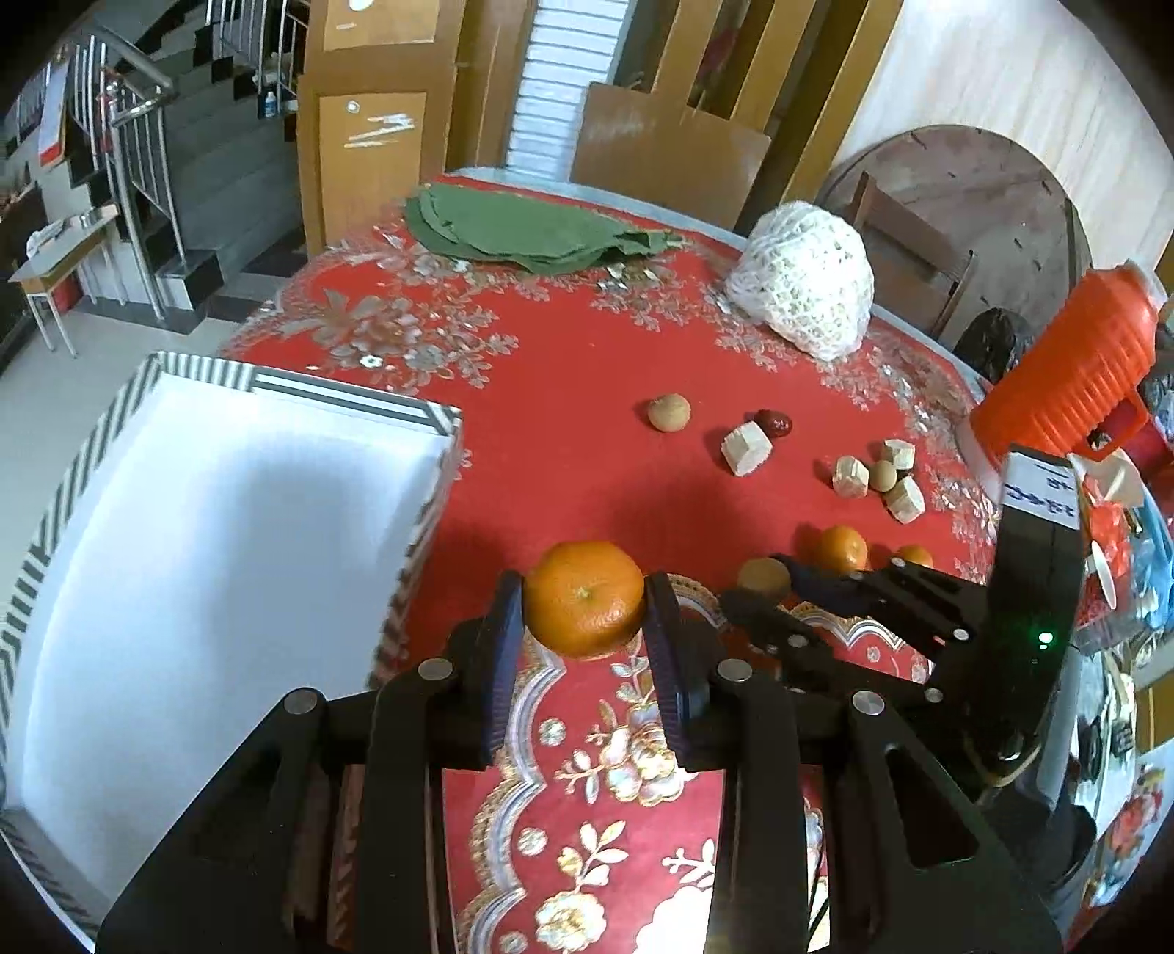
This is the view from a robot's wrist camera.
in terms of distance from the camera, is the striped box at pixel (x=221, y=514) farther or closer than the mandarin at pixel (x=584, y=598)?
farther
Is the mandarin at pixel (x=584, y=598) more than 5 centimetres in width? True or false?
false
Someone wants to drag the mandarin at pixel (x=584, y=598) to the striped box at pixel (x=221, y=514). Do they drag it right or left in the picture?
left
